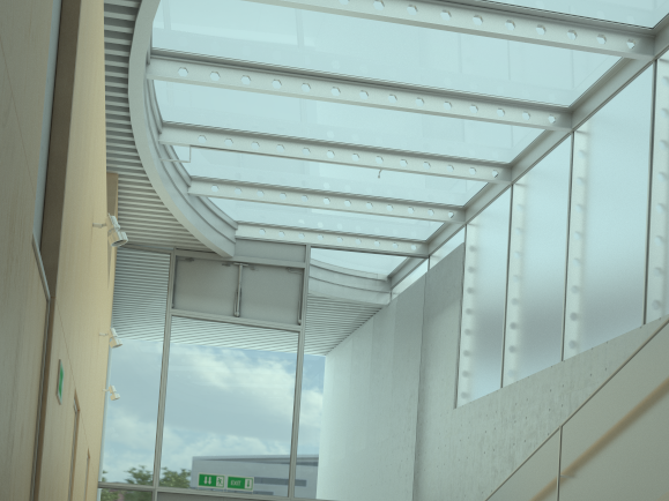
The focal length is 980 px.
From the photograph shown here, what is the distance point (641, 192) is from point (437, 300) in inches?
237

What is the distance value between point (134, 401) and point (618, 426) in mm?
9833

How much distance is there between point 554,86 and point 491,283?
10.0ft

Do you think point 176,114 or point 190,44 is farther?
point 176,114

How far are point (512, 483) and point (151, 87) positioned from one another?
5.91 m

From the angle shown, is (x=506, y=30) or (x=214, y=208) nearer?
(x=506, y=30)

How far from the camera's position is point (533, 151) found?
12282mm

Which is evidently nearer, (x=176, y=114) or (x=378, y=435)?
(x=176, y=114)

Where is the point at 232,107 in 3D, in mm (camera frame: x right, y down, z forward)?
(-1087, -1468, 11568)

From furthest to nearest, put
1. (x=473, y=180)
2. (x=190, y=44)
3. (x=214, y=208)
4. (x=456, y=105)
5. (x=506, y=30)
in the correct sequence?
(x=214, y=208) > (x=473, y=180) > (x=456, y=105) > (x=190, y=44) > (x=506, y=30)

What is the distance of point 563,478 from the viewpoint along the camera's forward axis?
6374 millimetres

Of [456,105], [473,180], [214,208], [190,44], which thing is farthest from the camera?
[214,208]

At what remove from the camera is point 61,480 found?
505 centimetres

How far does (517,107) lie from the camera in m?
11.2

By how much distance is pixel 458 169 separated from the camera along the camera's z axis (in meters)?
12.7

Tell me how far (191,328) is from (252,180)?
8.33 ft

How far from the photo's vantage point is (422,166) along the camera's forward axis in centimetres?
1264

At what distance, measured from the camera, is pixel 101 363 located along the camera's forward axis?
10.9 m

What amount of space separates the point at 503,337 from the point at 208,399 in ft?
15.6

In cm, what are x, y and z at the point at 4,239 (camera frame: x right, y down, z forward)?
(-72, -1, 230)

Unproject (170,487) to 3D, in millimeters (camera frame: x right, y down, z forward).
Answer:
(-2408, 3396, 14093)

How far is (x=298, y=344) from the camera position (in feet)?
49.7

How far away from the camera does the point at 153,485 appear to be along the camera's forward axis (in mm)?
14046
